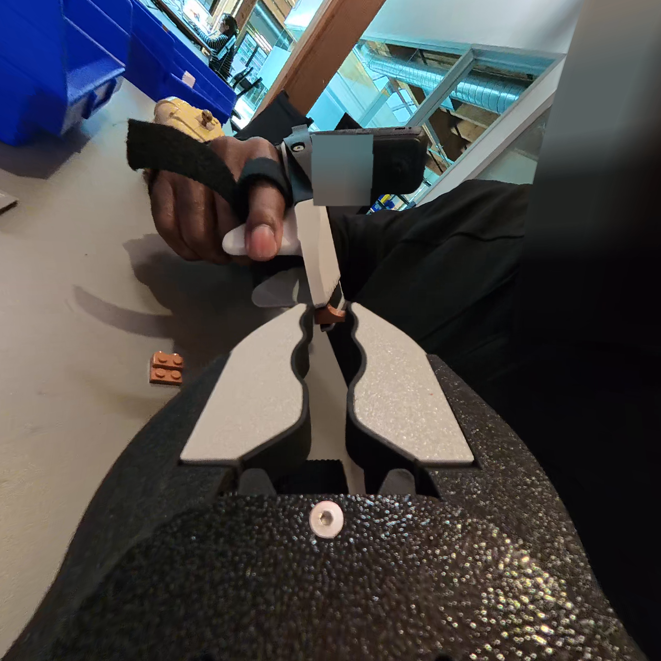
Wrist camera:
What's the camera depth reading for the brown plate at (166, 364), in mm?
Maybe 161 mm.

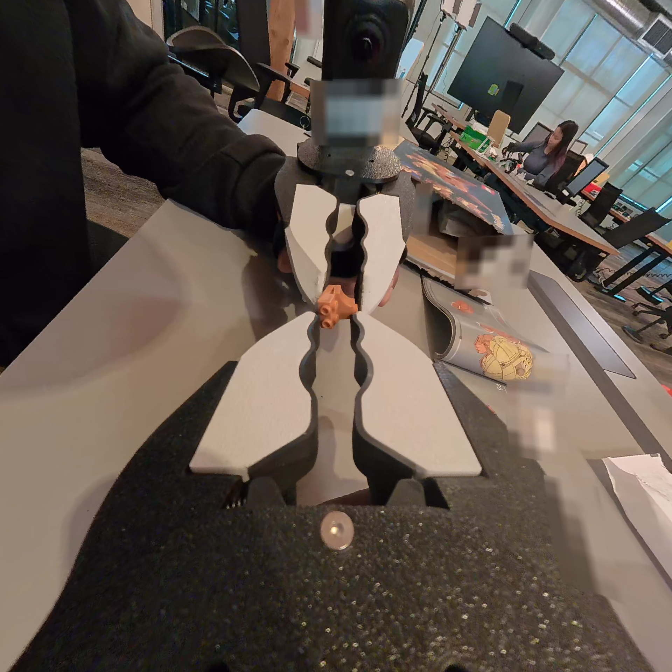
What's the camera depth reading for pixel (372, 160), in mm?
Maybe 197 mm.

